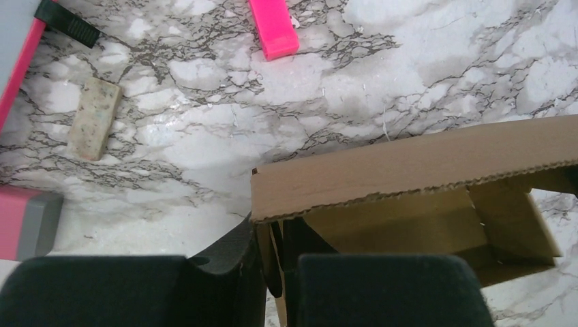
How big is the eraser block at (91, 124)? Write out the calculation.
True size: about 5.3 cm
Edge pixels: (81, 158), (105, 81)
Size in pixels = sqrt((105 - 81)^2 + (158 - 81)^2) = 81 px
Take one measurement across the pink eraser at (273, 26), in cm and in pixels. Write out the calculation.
True size: about 2.5 cm
Edge pixels: (258, 31), (290, 21)
Size in pixels = sqrt((290 - 258)^2 + (31 - 21)^2) = 34 px
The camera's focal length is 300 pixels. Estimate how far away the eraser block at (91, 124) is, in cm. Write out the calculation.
Depth = focal length * true size / size in pixels = 300 * 5.3 / 81 = 19.6 cm
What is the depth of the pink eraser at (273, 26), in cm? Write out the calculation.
Depth = focal length * true size / size in pixels = 300 * 2.5 / 34 = 22.1 cm
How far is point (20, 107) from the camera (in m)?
0.193
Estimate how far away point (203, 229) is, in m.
0.233
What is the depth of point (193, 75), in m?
0.215
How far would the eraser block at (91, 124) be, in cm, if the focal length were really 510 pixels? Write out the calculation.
Depth = focal length * true size / size in pixels = 510 * 5.3 / 81 = 33.4 cm
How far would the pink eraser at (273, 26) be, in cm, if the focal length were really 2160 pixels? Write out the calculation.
Depth = focal length * true size / size in pixels = 2160 * 2.5 / 34 = 158.8 cm
